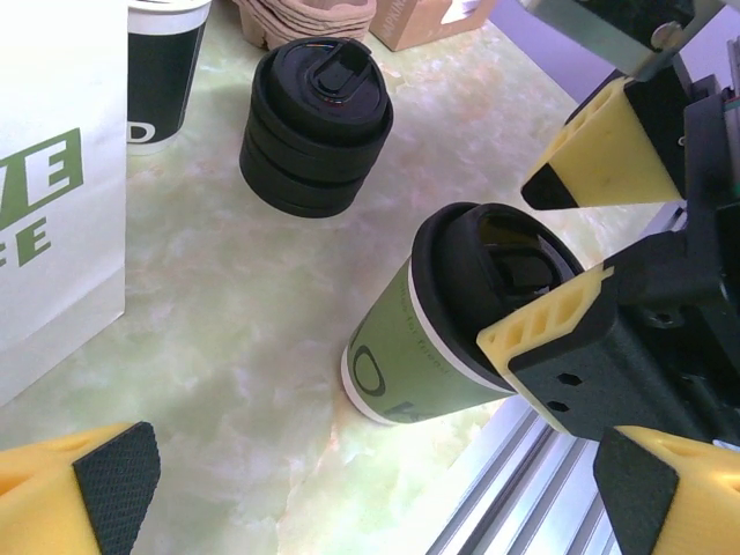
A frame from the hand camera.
### Which side of the black lid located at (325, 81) is the inner side, facing the cup, in the image, left or right?
right

### If this shot were printed on clear film and looked at from the front, would the black lid appear on the right or left of the cup?
left

### Moving the cup and the black lid only sideways so that one eclipses the other as seen from the camera, which does the eclipsing, the black lid or the cup?
the cup

### Measured horizontally, which side edge of the photo is a shorter distance from the bag located at (63, 49): right or left?
left

